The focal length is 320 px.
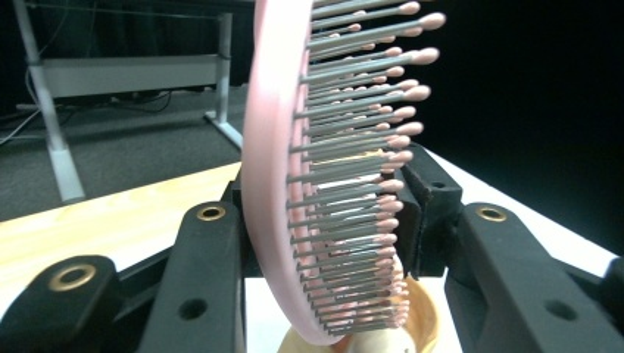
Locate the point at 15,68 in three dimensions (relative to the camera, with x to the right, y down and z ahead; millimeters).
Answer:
(-1044, -382, 1119)

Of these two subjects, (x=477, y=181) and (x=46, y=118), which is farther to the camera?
(x=46, y=118)

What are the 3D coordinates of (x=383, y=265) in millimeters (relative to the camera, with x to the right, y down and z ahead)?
(20, 25, 91)

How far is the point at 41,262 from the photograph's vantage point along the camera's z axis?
0.239m

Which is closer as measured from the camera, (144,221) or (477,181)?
(144,221)

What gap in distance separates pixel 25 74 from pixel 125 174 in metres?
0.477

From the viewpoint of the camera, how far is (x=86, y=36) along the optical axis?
1270 millimetres

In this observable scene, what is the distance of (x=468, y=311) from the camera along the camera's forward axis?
7.4 cm

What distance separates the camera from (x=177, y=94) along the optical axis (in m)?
2.038

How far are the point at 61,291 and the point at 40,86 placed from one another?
151.5cm

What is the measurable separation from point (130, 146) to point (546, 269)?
66.68 inches

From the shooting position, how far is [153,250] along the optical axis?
258mm

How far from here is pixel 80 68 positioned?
1.268m

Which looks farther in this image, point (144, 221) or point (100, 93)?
point (100, 93)

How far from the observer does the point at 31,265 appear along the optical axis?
0.770 feet

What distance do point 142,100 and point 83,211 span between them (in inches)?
71.89

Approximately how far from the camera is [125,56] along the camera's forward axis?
1.392m

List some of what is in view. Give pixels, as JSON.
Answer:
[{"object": "pink hairbrush", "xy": [295, 183]}]
